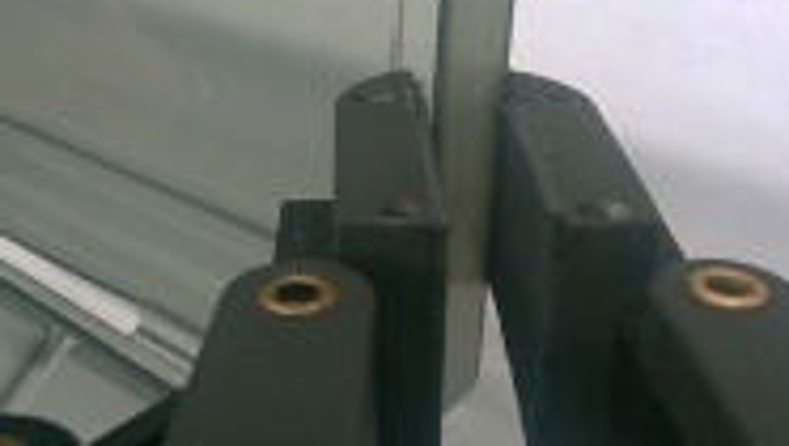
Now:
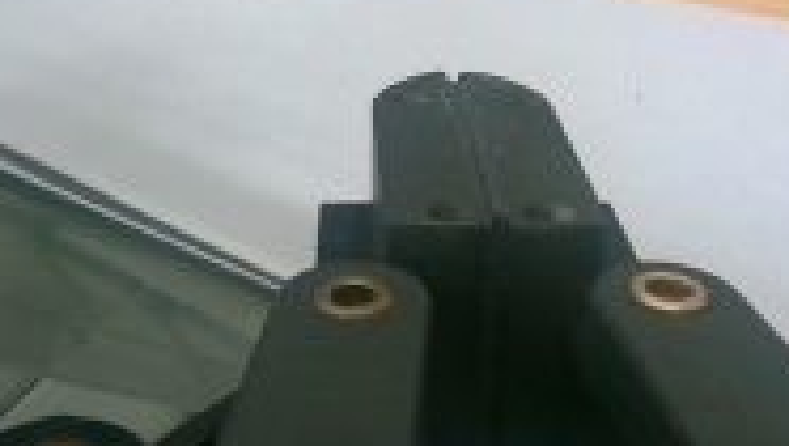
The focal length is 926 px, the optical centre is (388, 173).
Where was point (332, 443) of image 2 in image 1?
on the gripper
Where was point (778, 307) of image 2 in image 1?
[759, 138]
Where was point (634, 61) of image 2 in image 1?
out of view
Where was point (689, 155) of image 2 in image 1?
out of view
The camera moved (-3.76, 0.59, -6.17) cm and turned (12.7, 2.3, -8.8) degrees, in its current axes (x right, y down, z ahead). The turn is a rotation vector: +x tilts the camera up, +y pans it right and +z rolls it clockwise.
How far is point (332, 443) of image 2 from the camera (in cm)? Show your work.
In image 1: it moves with the camera, so can't triangulate
Depth ≈ 5.8 cm
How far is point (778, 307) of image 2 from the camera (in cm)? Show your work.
In image 1: (759, 138)
Lens distortion: small
With the camera's turn undone = (759, 138) rotated by (-12.7, -2.3, 8.8) degrees = (710, 399)
Shift in y = 399 − 307 = 92 px
Pixels from centre = 399 − 173 = 226 px
Depth = (focal length × move down − pixels from centre × move ahead) ÷ shift = (926 × 0.59 − 226 × (-6.17)) ÷ 92 = (546.34 − (-1394.42)) ÷ 92 = 1940.76 ÷ 92 = 21.1 cm
